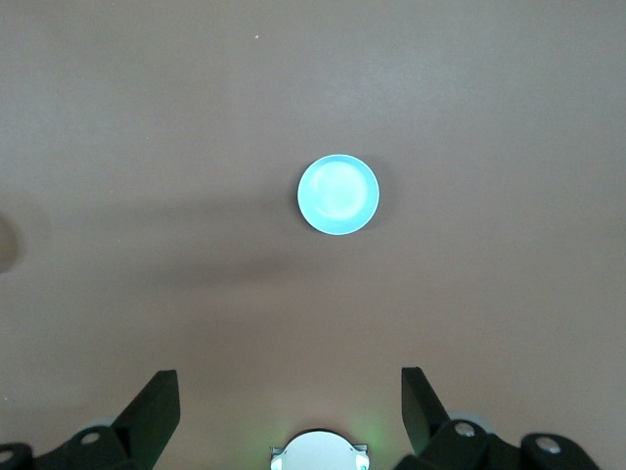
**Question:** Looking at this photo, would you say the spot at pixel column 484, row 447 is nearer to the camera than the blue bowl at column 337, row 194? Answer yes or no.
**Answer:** yes

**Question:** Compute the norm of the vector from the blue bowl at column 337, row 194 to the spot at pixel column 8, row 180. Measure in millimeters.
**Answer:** 536 mm

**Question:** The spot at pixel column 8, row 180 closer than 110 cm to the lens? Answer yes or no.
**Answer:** yes

